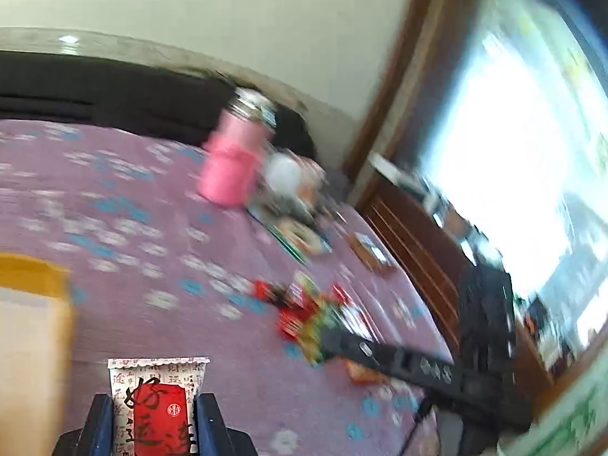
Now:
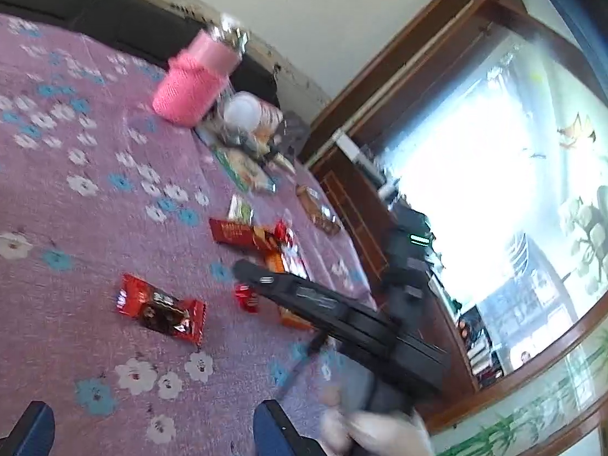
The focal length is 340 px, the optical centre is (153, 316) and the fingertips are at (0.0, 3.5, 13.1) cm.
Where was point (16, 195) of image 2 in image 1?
[107, 321]
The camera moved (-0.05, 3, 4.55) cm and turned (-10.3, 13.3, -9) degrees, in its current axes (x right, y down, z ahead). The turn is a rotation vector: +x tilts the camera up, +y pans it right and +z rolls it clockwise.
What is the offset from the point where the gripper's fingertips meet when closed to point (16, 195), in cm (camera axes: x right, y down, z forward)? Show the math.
Match in image 1: (107, 321)
Lens distortion: too large to triangulate
Depth by eye: about 21.5 cm
Right of the camera: about -9.7 cm
Down from the camera: about -8.5 cm
From the fingertips = (right, down, depth) - fingertips = (-9.7, -8.5, 21.5) - (0.0, 3.5, 13.1) = (-9.7, -12.0, 8.4) cm
If I closed now, would that point be between the fingertips? no
